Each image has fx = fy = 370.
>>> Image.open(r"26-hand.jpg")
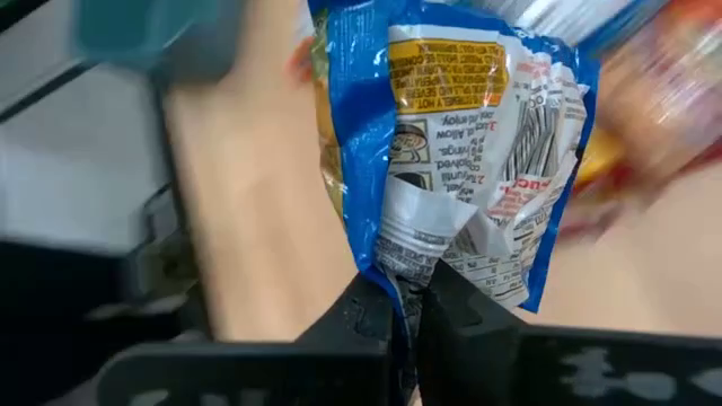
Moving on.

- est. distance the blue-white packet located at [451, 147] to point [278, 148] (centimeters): 29.2
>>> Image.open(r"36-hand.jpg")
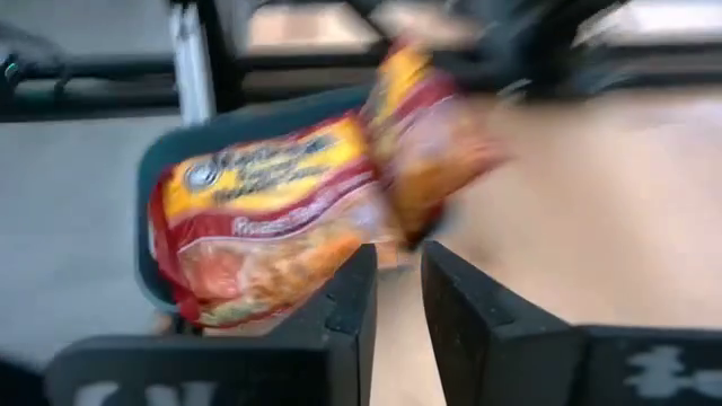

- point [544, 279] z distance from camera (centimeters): 28.6
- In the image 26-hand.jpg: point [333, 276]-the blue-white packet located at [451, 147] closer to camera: blue-white packet located at [451, 147]
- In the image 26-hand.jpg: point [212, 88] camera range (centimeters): 39.0
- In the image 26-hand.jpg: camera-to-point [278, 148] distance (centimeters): 35.1
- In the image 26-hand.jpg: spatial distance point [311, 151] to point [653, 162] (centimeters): 25.7
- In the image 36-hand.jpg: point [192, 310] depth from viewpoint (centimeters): 21.7
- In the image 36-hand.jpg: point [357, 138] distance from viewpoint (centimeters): 24.5
